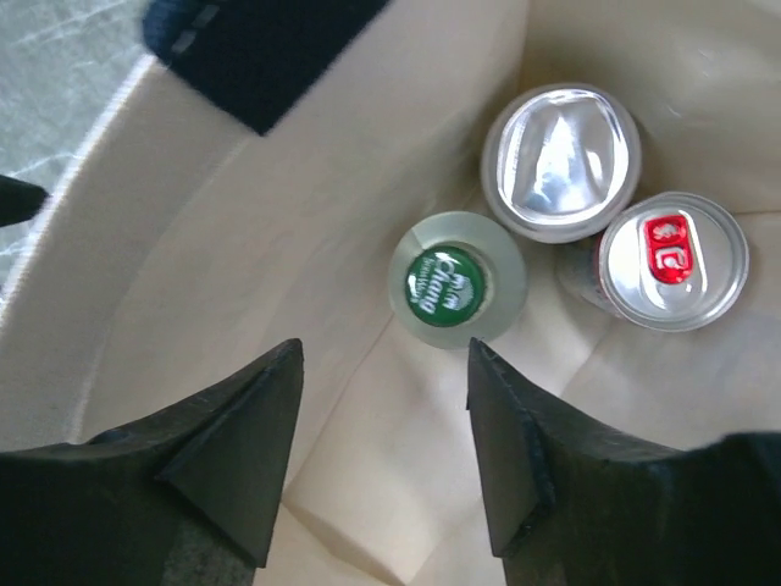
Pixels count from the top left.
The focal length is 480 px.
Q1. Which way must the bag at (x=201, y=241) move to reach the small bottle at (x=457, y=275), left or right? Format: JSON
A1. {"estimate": "right"}

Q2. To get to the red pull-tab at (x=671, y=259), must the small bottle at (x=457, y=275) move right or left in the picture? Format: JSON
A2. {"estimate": "right"}

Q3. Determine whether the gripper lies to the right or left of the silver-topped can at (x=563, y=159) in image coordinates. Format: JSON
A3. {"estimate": "left"}

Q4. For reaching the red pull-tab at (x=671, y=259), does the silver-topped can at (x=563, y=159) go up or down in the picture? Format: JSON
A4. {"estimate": "down"}

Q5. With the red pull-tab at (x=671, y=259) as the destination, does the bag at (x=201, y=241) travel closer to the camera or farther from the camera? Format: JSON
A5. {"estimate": "farther"}

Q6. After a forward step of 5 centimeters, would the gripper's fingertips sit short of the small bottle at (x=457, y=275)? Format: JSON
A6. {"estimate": false}

